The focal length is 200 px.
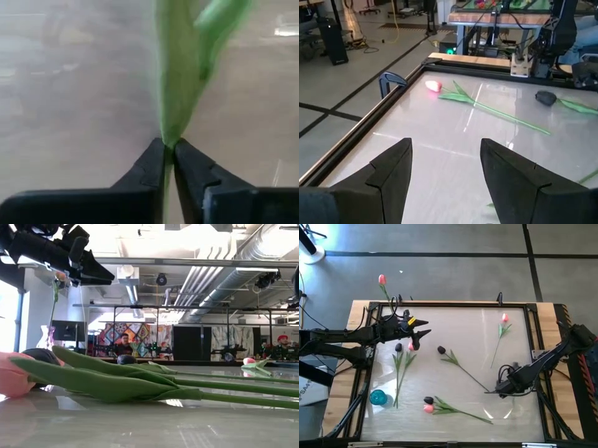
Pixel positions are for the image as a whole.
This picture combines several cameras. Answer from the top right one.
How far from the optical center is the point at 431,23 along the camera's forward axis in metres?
4.301

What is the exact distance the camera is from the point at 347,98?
7.102 ft

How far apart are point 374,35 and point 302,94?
7.599ft

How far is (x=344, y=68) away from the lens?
9.270ft

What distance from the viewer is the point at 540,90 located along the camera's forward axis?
59.0 centimetres

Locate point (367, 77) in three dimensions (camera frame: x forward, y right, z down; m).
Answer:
(2.574, -1.074, -0.448)

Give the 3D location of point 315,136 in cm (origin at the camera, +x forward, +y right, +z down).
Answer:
(166.2, -116.8, 21.6)

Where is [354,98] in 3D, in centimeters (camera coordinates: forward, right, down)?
(216.4, -105.5, -15.0)

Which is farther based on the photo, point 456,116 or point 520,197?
point 456,116

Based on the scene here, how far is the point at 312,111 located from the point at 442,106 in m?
1.998

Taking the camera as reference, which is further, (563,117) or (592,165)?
(563,117)

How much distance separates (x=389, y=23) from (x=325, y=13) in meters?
1.756

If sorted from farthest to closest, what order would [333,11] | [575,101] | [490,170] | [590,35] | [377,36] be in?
[377,36], [333,11], [590,35], [575,101], [490,170]

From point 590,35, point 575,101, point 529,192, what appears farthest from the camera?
point 590,35

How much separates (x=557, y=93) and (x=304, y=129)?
78.60 inches

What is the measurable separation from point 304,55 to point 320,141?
233.3 cm

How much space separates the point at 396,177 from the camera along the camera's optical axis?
0.071 meters

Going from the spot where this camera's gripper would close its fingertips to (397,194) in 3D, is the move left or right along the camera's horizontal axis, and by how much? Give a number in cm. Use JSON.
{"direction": "left", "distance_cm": 1.9}

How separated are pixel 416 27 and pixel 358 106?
3.031m

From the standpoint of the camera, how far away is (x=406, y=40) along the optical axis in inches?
149.22

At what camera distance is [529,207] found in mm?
66

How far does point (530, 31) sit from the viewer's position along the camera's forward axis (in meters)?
1.474

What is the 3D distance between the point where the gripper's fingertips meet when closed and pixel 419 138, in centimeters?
32.3

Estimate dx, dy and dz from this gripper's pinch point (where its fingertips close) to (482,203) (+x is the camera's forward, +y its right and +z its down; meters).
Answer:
(0.201, 0.051, 0.119)

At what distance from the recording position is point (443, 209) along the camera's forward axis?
30.1 centimetres

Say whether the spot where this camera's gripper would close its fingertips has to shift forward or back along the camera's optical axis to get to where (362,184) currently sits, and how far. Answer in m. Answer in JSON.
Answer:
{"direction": "back", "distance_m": 0.054}

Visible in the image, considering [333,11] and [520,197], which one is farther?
[333,11]
